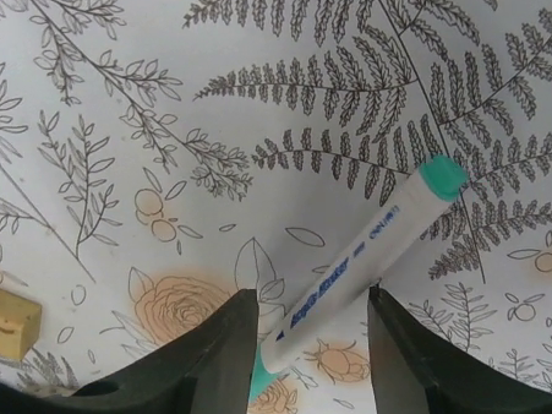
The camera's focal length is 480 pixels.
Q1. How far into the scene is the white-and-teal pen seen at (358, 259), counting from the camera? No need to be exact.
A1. 141 mm

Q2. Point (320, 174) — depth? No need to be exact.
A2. 135 mm

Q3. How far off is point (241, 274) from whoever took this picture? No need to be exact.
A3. 159 mm

